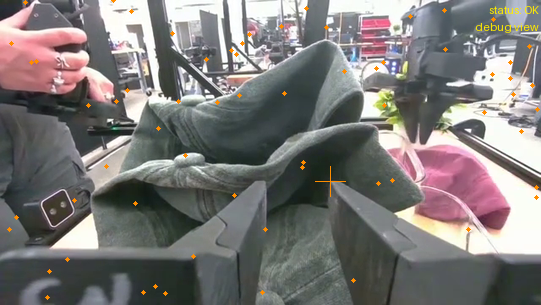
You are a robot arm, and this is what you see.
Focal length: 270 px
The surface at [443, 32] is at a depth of 390 mm.
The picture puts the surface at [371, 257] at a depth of 70 mm.
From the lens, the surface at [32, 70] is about 322 mm away.
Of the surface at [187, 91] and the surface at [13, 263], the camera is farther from the surface at [187, 91].
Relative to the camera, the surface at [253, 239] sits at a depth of 76 mm.
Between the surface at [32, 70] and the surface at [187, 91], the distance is 513 mm.
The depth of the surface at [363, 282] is 74 mm.
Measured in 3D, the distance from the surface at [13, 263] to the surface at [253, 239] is 51 mm.
